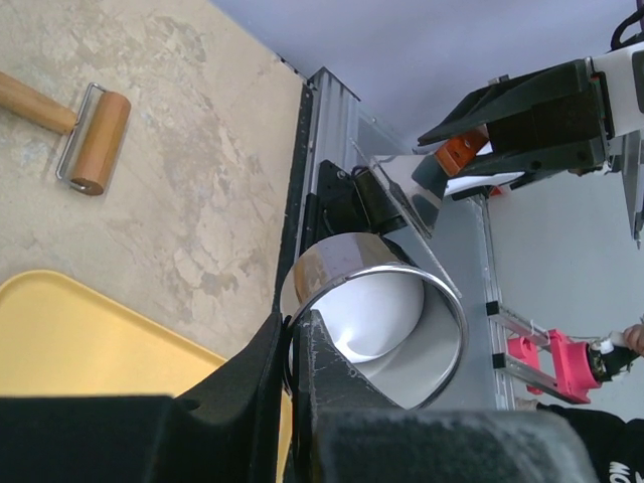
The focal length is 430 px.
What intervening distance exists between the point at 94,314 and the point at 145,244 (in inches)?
3.40

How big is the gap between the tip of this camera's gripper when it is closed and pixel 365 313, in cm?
2.4

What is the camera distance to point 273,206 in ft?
1.877

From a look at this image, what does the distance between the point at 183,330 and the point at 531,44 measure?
675 millimetres

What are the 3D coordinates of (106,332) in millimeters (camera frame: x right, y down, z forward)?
(-187, 79, 371)

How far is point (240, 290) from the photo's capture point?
0.492 m

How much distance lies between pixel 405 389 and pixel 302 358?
0.191 feet

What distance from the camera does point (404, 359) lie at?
15.0 cm

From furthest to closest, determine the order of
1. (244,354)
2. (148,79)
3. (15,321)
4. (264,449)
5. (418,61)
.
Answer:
(418,61)
(148,79)
(15,321)
(244,354)
(264,449)

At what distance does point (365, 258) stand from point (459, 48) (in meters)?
0.689

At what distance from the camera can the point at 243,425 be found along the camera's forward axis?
2.35 inches

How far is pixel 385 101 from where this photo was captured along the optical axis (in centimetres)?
81.2

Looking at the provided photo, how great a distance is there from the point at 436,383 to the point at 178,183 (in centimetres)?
40.3

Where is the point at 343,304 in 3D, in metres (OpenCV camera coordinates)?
(0.007, 0.021, 0.145)

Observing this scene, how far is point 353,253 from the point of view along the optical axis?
0.135 metres

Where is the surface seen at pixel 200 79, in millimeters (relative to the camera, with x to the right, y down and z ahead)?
(-155, -206, 550)

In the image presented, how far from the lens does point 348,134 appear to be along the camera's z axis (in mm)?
749

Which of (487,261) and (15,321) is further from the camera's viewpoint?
(487,261)

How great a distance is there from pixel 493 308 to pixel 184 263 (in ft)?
2.276

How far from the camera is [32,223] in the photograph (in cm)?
35.9

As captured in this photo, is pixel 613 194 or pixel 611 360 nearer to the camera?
pixel 611 360

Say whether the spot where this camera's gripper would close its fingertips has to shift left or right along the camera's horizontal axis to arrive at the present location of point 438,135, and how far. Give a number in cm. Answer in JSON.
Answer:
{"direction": "right", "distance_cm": 10.2}

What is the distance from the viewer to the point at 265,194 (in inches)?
22.41

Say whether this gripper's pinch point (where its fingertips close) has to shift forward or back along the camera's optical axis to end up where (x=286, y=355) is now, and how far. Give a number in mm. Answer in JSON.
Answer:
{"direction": "back", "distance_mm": 22}

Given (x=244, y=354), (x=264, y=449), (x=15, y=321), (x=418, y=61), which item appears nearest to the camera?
(x=264, y=449)

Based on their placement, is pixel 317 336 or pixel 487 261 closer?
pixel 317 336

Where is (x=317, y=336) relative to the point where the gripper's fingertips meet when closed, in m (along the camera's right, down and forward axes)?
(0.007, 0.001, -0.029)
